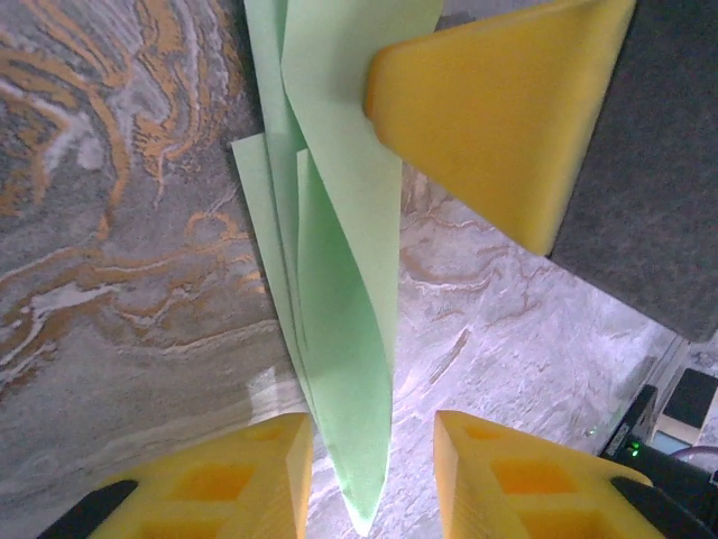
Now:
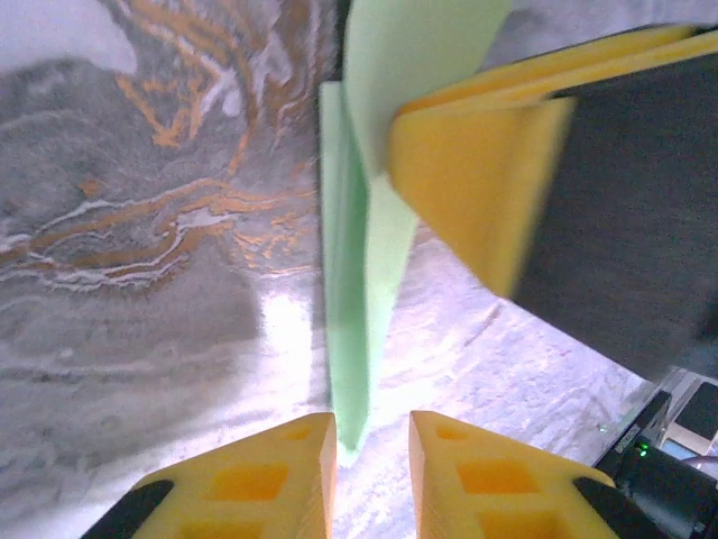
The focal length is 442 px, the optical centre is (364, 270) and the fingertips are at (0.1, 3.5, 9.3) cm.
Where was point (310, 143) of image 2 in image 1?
[206, 189]
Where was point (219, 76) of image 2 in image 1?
[66, 123]
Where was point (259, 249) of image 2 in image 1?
[155, 321]
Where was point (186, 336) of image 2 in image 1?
[67, 439]
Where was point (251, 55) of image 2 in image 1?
[109, 94]
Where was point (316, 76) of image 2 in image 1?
[203, 111]
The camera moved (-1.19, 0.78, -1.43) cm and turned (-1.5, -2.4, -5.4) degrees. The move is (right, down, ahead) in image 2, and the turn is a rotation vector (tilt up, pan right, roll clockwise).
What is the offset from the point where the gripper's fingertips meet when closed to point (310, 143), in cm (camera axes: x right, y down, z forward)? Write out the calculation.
In image 1: (206, 189)
Lens distortion: small
Corrected for the turn = (206, 189) rotated by (1.5, 2.4, 5.4) degrees = (234, 165)
Parallax in x = 234 − 310 = -76 px
Pixels from centre = 234 − 364 = -130 px
Depth = (focal length × move right − pixels from centre × move ahead) / parallax = (442 × (-1.19) − (-130) × (-1.43)) / (-76) = (-525.98 − 185.9) / (-76) = -711.88 / (-76) = 9.4 cm
Right of the camera = (x − centre x) × depth / focal length = (310 − 364) × 9.4 / 442 = -1.1 cm
Down from the camera = (y − centre y) × depth / focal length = (143 − 270) × 9.4 / 442 = -2.7 cm
Offset = (right, down, depth) − fingertips = (-1.1, -2.7, 9.4) − (0.1, 3.5, 9.3) = (-1.2, -6.2, 0.1) cm
Is that point where the fingertips would close? no
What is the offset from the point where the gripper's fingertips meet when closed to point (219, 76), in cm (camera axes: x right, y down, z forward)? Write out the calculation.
In image 1: (66, 123)
Lens distortion: small
Corrected for the turn = (66, 123) rotated by (1.5, 2.4, 5.4) degrees = (105, 88)
Parallax in x = 105 − 219 = -114 px
Pixels from centre = 105 − 364 = -259 px
Depth = (focal length × move right − pixels from centre × move ahead) / parallax = (442 × (-1.19) − (-259) × (-1.43)) / (-114) = (-525.98 − 370.37) / (-114) = -896.35 / (-114) = 7.9 cm
Right of the camera = (x − centre x) × depth / focal length = (219 − 364) × 7.9 / 442 = -2.6 cm
Down from the camera = (y − centre y) × depth / focal length = (76 − 270) × 7.9 / 442 = -3.5 cm
Offset = (right, down, depth) − fingertips = (-2.6, -3.5, 7.9) − (0.1, 3.5, 9.3) = (-2.7, -7.0, -1.4) cm
Is that point where the fingertips would close? no
